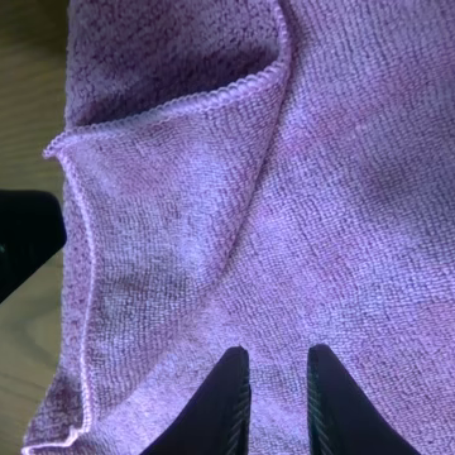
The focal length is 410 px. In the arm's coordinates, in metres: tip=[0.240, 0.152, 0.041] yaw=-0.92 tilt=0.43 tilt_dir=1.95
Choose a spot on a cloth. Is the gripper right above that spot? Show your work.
Cloth: at (374, 175)
Going straight down, the gripper lands at: (336, 284)
Offset right in the image: about 0.010 m
Offset up in the image: about 0.039 m
Image right, in the arm's axes = (cos(yaw), sin(yaw)) = (cos(-0.92), sin(-0.92)) = (0.606, -0.796)
Image up, in the arm's axes = (-sin(yaw), cos(yaw)) = (0.796, 0.606)
Move = offset right * image right + offset up * image up = 0.010 * (0.606, -0.796) + 0.039 * (0.796, 0.606) = (0.037, 0.016) m
Goal = tip + move = (0.240, 0.152) + (0.037, 0.016) = (0.277, 0.168) m
Distance to move = sqrt(0.037^2 + 0.016^2) = 0.040 m
Lined up (within 0.02 m)? 0.040 >= 0.02, so no
